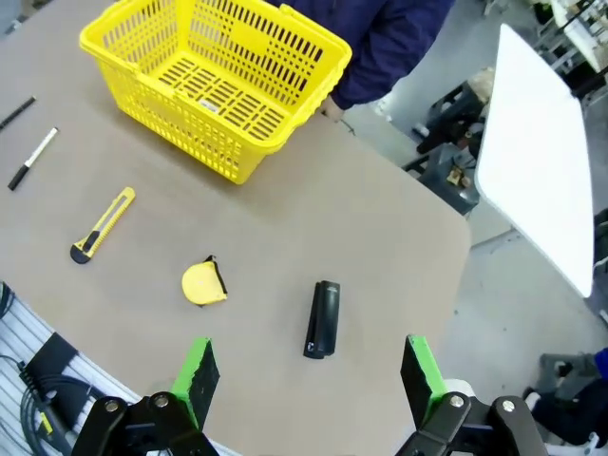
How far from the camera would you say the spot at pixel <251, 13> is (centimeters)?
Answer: Approx. 48.7 centimeters.
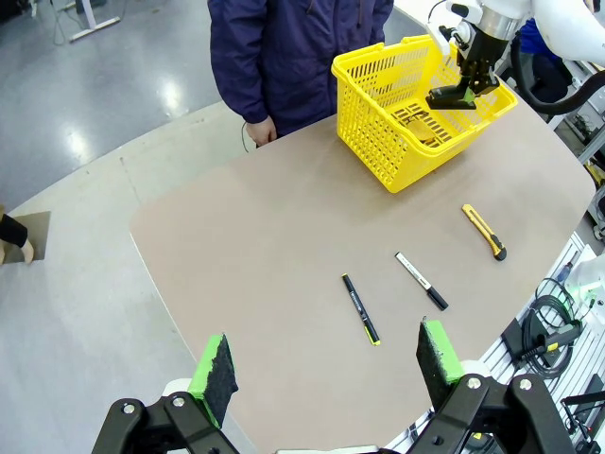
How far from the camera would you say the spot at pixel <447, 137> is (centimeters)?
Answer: Approx. 76.2 centimeters.
